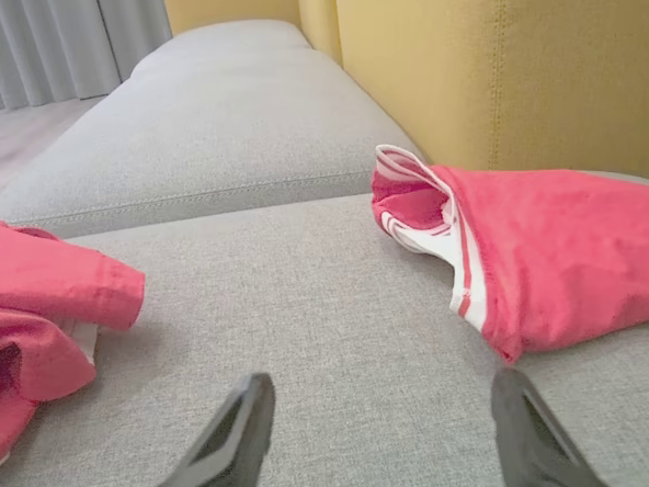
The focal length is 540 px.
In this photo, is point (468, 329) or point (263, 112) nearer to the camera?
point (468, 329)

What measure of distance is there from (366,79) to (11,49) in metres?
3.193

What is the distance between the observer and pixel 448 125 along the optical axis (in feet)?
2.232

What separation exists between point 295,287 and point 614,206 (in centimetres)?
18.6

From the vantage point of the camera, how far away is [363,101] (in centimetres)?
93.2

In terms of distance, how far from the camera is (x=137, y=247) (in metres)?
0.403

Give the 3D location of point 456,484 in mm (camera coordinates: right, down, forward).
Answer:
(47, 86, 180)

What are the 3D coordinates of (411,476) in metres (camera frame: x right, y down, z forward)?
(0.032, 0.085, 0.185)

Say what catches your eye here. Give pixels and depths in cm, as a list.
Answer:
- yellow backrest [550, 29]: 55.5 cm

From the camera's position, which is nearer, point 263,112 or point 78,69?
point 263,112

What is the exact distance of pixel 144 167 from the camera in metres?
0.700

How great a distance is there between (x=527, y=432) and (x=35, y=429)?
219 millimetres

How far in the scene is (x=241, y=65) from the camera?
50.13 inches

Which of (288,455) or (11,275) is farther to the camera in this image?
(11,275)

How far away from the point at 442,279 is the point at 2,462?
8.87 inches

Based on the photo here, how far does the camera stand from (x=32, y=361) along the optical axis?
0.219 metres

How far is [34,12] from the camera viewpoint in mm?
3562

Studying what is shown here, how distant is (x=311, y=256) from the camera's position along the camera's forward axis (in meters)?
0.348
